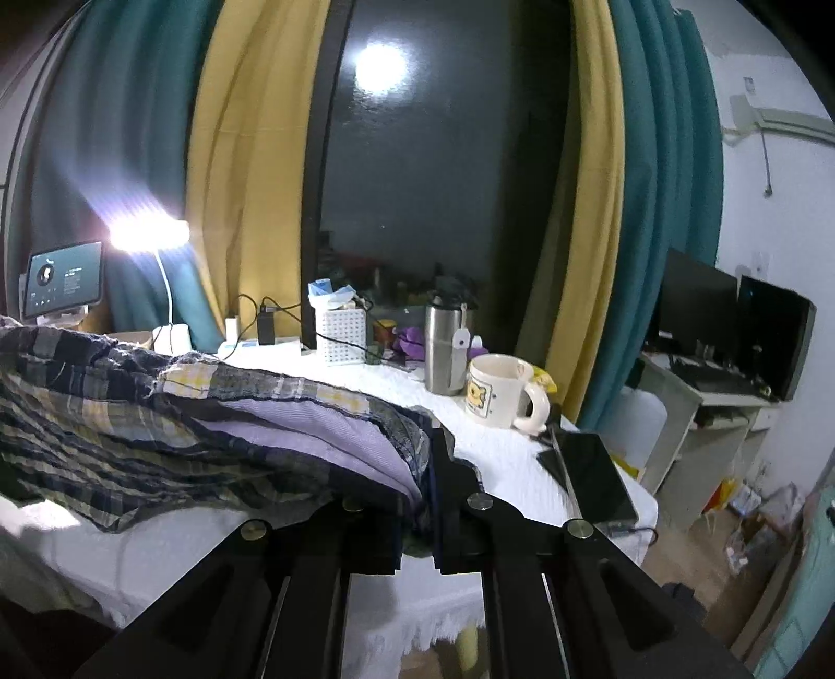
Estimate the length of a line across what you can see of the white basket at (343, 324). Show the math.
Physical size ≈ 10.9 cm
Edge pixels: (340, 309), (342, 364)
Size in the image = sqrt((342 - 340)^2 + (364 - 309)^2) = 55 px
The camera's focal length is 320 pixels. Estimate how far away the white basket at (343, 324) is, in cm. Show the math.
Depth = focal length * physical size / size in the image = 320 * 10.9 / 55 = 63.4 cm
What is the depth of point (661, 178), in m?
0.601
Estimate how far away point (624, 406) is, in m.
0.838
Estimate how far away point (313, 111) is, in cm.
47.1
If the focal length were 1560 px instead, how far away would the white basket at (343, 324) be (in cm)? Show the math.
Depth = focal length * physical size / size in the image = 1560 * 10.9 / 55 = 309.2 cm
